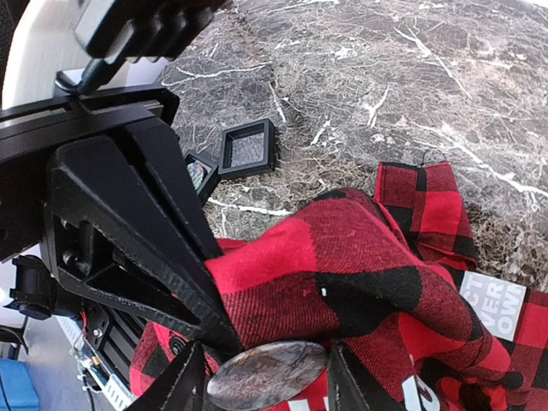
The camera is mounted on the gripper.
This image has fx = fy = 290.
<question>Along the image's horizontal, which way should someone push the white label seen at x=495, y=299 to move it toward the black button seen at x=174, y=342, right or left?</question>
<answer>left</answer>
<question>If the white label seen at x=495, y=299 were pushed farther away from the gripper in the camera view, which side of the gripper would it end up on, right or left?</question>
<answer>right</answer>
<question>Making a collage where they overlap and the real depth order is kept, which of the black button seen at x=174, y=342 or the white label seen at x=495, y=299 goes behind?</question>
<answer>the white label</answer>
